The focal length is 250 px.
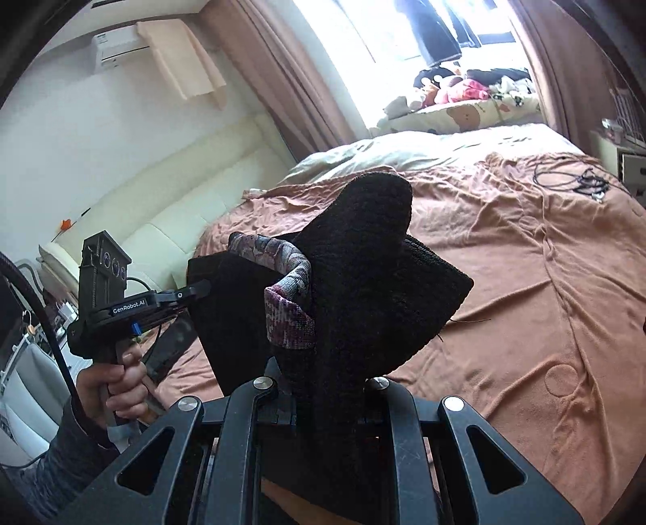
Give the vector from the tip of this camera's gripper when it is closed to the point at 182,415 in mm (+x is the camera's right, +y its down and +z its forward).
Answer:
(-42, 5, -69)

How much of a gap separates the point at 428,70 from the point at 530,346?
202.5cm

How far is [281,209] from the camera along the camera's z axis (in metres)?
1.149

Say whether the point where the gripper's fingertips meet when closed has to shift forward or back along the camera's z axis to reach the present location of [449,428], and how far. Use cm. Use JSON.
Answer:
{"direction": "back", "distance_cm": 7.2}

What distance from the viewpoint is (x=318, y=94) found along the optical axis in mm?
1525

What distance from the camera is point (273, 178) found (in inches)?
72.24

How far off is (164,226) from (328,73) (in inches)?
61.35

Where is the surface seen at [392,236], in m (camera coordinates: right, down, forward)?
(0.020, -0.011, 0.070)

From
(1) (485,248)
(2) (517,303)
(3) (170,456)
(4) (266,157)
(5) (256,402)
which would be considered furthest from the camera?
(4) (266,157)

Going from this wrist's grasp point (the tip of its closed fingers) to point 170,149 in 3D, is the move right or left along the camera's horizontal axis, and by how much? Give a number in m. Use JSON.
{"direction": "left", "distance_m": 0.873}

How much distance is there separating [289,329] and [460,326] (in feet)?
1.173

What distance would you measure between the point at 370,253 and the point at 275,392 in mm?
55

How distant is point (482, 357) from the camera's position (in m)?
0.290

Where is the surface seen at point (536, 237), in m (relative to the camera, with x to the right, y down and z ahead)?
(0.463, -0.081, 0.397)

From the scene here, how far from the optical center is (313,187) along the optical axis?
1.180 meters

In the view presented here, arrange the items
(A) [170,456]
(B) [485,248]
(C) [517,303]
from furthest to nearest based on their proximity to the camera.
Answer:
(B) [485,248] > (C) [517,303] > (A) [170,456]

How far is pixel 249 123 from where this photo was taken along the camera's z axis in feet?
5.409

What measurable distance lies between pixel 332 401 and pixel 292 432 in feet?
0.055

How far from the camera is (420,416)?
2.67 inches

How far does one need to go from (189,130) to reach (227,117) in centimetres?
34.7

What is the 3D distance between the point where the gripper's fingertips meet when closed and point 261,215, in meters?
1.102

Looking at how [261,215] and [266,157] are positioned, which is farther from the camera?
[266,157]

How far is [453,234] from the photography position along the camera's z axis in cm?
54.1

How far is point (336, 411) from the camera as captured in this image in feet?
0.238

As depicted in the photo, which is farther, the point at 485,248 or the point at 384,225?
the point at 485,248

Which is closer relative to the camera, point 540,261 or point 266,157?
point 540,261

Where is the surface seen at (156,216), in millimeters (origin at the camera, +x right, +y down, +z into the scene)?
(-869, -315, 1135)
